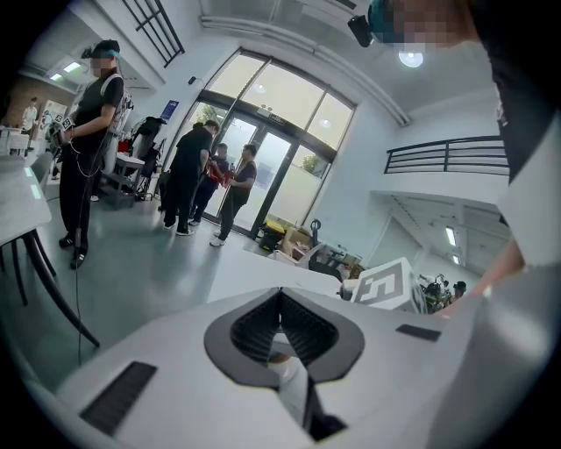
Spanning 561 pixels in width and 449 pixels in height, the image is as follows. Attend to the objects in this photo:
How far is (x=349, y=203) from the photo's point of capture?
112.33 inches

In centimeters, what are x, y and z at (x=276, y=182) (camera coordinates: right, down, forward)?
(-4.8, -86.9, 279.5)

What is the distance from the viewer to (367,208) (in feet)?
9.712

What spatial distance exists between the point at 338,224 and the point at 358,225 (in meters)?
0.625

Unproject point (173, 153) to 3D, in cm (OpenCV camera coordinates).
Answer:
(-237.4, -156.5, 232.6)

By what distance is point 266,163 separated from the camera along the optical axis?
8.890 ft

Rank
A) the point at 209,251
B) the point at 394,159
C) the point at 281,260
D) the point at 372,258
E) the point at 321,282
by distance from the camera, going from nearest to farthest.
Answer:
the point at 321,282
the point at 281,260
the point at 209,251
the point at 394,159
the point at 372,258

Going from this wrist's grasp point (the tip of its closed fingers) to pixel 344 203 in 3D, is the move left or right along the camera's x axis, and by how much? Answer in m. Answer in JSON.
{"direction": "right", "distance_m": 1.516}

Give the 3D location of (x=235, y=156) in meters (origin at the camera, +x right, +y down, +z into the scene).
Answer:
(-0.924, -1.414, 2.568)

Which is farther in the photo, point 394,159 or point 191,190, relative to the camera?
point 394,159

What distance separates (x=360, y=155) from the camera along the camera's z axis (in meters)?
2.669

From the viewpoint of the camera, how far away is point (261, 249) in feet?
8.838

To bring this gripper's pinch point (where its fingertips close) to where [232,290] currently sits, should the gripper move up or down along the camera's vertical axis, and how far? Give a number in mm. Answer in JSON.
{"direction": "down", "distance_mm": 145}

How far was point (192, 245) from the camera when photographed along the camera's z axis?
5.620 ft

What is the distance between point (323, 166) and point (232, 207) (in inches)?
89.65

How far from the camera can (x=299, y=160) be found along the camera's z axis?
280.1 centimetres

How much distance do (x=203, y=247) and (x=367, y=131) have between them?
14.313ft

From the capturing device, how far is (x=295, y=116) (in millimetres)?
2539

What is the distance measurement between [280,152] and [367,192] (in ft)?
7.574

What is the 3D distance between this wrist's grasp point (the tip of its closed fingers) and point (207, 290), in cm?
144.6

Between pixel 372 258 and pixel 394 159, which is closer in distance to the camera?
pixel 394 159

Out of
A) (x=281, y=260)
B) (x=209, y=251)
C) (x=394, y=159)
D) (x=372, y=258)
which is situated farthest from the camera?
(x=372, y=258)

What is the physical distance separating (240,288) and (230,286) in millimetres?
33

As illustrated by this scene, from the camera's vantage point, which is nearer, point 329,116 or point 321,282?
point 321,282

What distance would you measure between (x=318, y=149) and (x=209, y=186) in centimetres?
245.9

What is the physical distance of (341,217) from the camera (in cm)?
289.3

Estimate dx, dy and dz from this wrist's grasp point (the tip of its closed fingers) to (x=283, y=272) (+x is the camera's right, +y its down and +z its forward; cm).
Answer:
(1.4, 17.7, 48.1)
